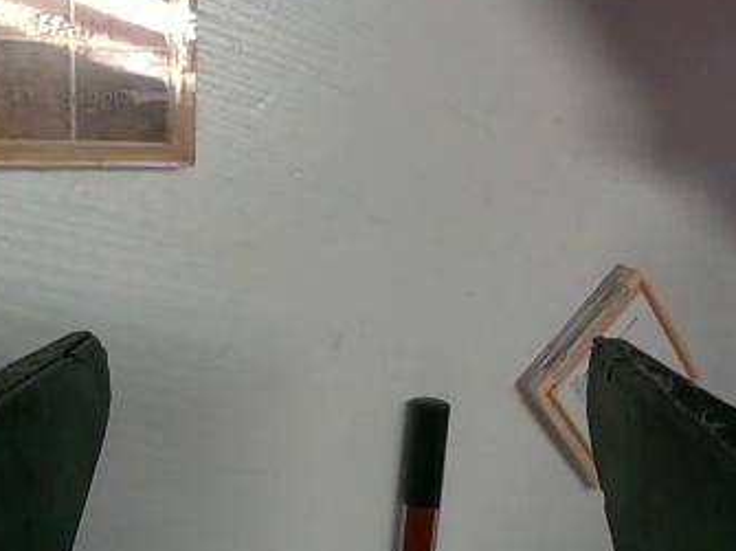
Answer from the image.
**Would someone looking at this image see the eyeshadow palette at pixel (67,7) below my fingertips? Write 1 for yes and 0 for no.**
0.

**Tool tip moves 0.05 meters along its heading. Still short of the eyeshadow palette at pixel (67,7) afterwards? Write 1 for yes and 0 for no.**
1

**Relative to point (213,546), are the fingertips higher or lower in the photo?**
Higher.

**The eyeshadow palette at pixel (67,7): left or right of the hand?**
Left.

